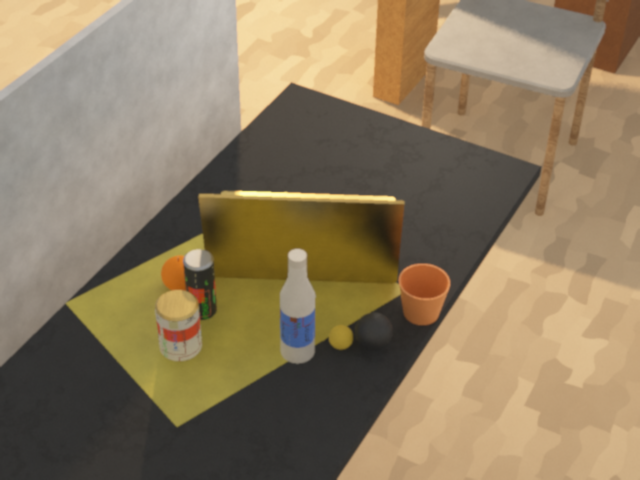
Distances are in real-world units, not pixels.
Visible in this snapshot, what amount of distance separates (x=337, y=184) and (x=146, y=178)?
44.0 centimetres

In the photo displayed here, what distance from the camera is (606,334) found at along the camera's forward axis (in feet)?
10.191

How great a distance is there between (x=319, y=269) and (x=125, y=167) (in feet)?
1.782

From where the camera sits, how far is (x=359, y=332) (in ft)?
6.581

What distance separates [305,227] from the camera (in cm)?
204.4

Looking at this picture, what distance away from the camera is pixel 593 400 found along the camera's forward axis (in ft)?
9.634

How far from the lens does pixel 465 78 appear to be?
12.241ft

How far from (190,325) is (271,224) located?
0.767 ft

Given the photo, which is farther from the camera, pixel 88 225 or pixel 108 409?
pixel 88 225

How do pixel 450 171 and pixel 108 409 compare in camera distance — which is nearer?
pixel 108 409

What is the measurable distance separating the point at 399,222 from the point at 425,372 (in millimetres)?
1054

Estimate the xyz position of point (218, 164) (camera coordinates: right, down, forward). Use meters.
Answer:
(-0.213, -0.159, 2.420)

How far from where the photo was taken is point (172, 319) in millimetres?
1939

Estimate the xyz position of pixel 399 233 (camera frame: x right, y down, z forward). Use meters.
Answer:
(0.141, -0.012, 2.047)

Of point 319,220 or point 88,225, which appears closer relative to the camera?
point 319,220

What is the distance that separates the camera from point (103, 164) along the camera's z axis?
7.703 ft

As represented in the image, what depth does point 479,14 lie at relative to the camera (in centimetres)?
343.2

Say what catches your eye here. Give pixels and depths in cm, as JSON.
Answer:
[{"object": "bottle", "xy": [297, 311], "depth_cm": 192.5}, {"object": "laptop", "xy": [307, 225], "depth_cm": 204.0}]
